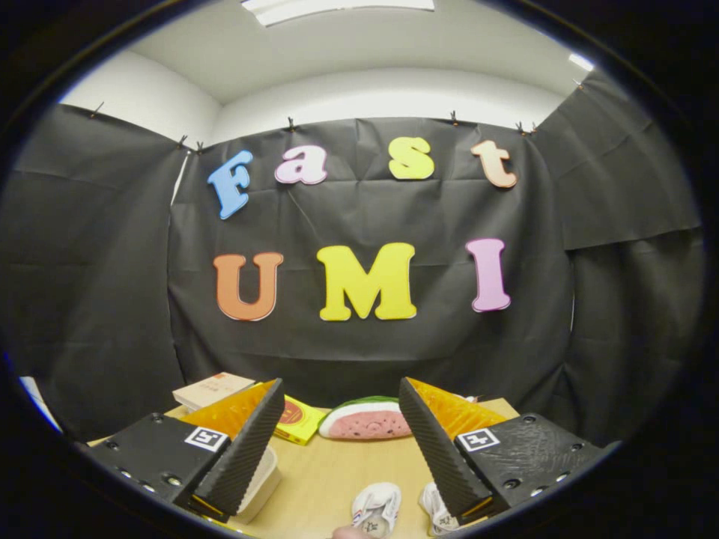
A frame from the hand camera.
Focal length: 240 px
The vector from the surface at (314, 128) to the surface at (153, 323) has a length of 133.0 cm.
In this image, the depth of the surface at (211, 170) is roughly 100.6 cm.
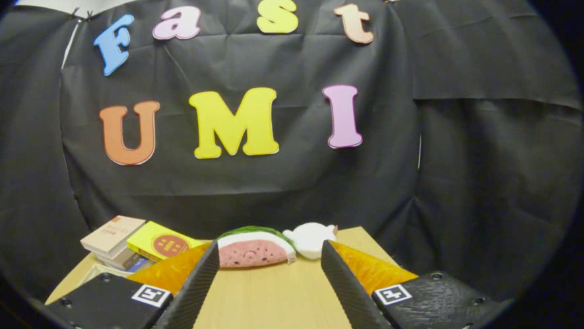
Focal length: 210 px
The vector from the surface at (394, 178) to the white plush toy at (311, 238) has a length of 58.3 cm.
In this image, the depth of the surface at (295, 158) is roughly 88.5 cm.
